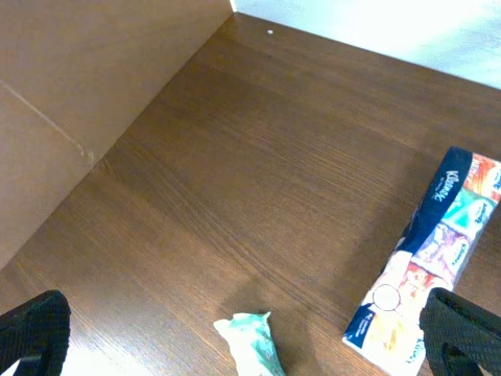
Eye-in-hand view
### After trading the spots of the long colourful tissue pack and the mint green packet at pixel (244, 332), which way would the mint green packet at pixel (244, 332) have moved in the picture, right or left?
right

### If the wrist turned the camera away from the long colourful tissue pack, would it be turning left or right?
left

